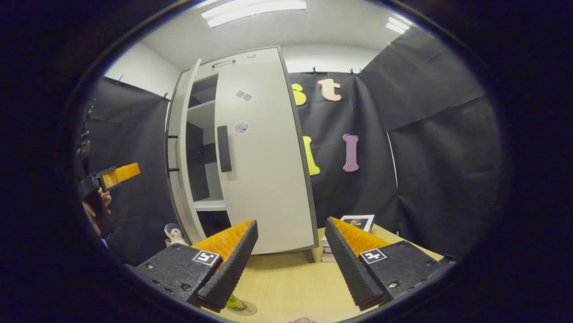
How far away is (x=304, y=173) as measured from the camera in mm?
425

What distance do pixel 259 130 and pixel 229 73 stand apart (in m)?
0.348

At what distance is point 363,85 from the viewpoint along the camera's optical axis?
91.6 cm

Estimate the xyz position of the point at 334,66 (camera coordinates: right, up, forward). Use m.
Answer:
(0.455, 1.082, 1.016)

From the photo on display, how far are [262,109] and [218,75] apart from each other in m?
0.317

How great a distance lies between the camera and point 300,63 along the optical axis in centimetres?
104.1

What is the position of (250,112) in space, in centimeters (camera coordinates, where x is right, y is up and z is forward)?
(-12.0, 19.4, 42.8)

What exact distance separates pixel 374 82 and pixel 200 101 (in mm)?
1267

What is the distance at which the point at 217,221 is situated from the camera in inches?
29.03

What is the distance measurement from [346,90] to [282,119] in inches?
35.13

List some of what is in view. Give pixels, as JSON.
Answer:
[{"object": "toy penguin", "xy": [173, 233]}, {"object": "coaster", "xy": [250, 309]}, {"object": "wooden table", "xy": [287, 286]}]

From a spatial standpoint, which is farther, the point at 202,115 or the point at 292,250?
the point at 202,115

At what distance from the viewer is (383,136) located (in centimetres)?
88.4

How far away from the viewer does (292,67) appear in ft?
3.417

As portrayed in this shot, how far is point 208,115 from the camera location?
582mm

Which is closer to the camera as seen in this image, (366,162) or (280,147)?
(280,147)

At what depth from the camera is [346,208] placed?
969mm

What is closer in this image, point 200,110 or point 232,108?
point 232,108
